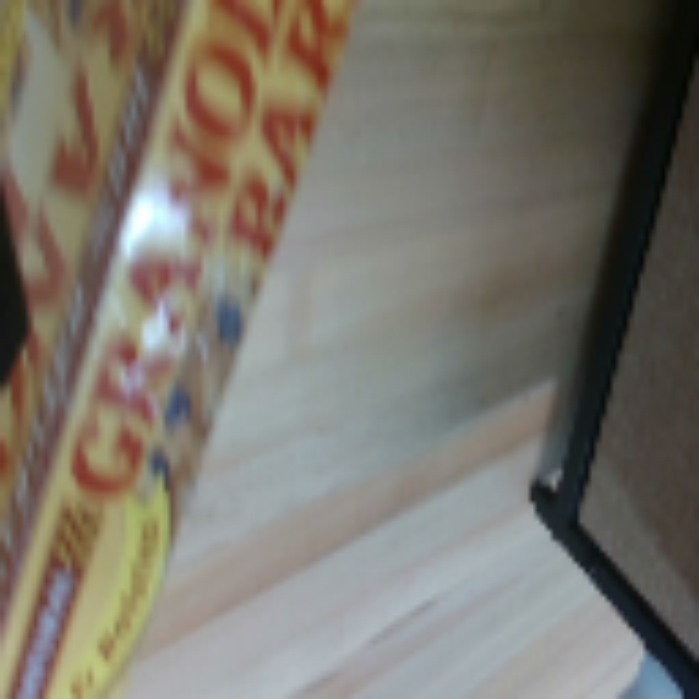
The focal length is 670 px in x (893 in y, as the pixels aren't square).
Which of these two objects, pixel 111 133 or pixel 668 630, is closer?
pixel 111 133

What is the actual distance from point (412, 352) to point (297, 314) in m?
0.085

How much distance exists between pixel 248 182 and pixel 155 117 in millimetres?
22

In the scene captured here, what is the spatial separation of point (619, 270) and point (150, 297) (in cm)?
38.8

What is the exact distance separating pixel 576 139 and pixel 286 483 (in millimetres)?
225

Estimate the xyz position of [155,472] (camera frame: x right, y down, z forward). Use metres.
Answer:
(-0.043, 0.021, 0.150)

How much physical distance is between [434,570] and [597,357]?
15.9 centimetres

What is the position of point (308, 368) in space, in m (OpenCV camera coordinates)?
(-0.021, 0.008, 0.336)

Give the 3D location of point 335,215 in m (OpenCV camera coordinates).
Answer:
(-0.007, -0.046, 0.314)

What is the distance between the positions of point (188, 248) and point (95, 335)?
2.2cm

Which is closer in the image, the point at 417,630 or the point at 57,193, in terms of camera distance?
the point at 57,193

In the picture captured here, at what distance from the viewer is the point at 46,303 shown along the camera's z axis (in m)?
0.144

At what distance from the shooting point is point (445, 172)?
34.5 centimetres

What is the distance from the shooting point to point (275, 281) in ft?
1.005

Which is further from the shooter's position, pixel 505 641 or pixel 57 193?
pixel 505 641

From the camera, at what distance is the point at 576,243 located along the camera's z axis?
43.5cm

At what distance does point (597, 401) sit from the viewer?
1.557 ft

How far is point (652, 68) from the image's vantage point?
0.418 m

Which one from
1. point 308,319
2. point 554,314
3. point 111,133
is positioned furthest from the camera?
point 554,314

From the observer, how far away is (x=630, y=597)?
461 mm

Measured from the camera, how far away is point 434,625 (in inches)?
19.61

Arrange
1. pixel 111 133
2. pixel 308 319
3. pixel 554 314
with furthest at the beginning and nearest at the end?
1. pixel 554 314
2. pixel 308 319
3. pixel 111 133

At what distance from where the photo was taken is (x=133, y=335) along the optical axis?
13.6 cm
